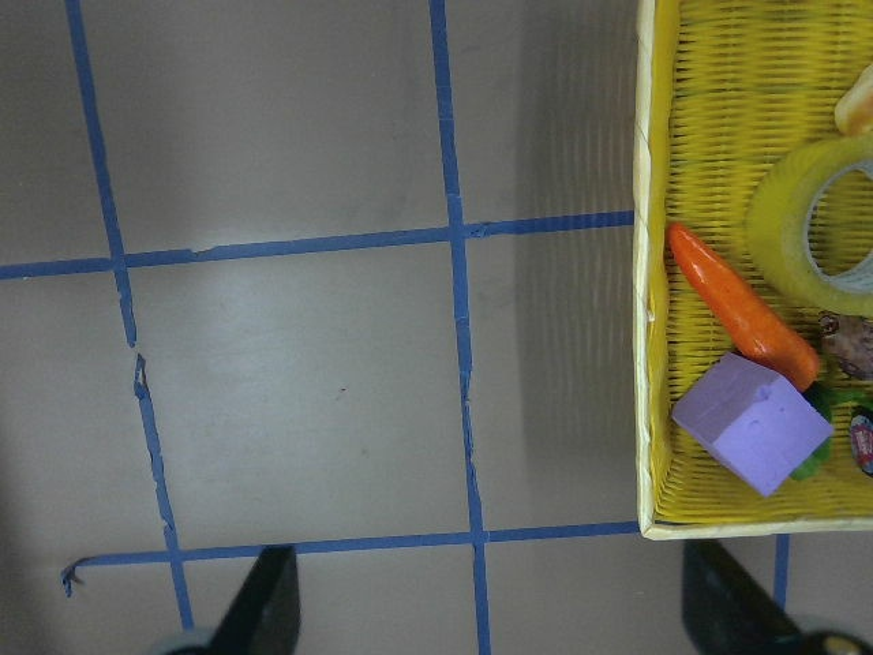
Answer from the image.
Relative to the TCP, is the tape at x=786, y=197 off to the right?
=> Yes.
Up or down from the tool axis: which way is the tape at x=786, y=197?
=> Up.
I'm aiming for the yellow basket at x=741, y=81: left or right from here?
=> Right.
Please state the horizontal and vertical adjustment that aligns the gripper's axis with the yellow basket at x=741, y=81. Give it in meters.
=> Right by 0.182 meters; up by 0.192 meters.
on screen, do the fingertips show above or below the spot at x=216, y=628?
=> Above.
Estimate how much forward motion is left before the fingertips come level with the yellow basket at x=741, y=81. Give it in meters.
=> ~0.274 meters.
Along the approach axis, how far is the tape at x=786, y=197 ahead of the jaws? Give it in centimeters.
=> ~25.0 centimeters.
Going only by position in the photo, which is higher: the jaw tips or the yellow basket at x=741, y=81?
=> The yellow basket at x=741, y=81.
